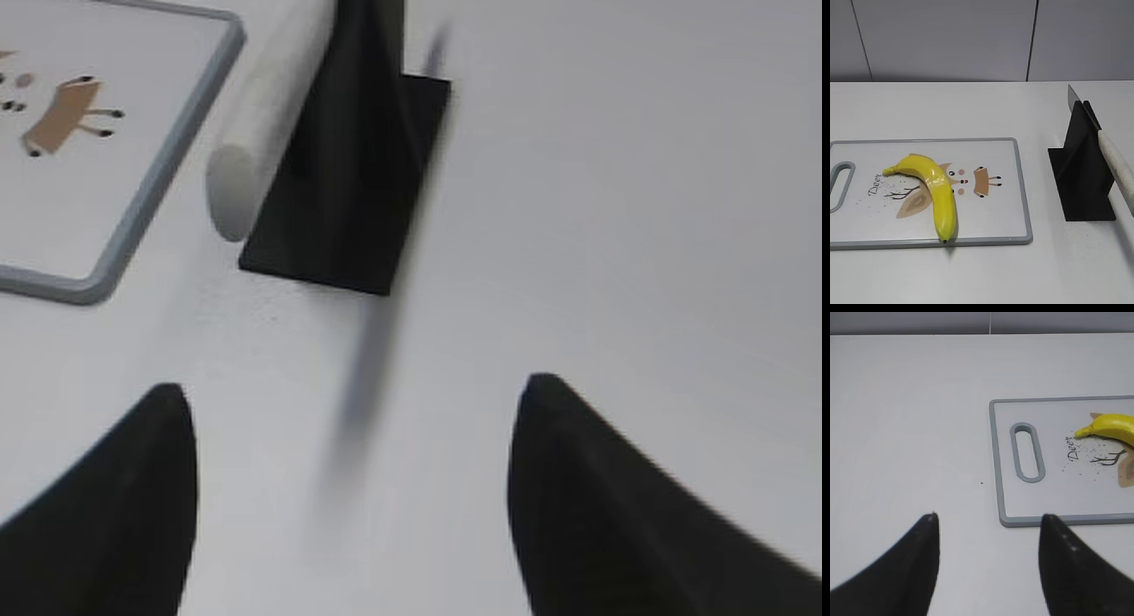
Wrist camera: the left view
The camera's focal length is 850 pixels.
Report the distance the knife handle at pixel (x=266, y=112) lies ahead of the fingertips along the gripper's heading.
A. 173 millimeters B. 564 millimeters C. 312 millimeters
A.
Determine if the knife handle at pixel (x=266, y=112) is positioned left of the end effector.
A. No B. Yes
B.
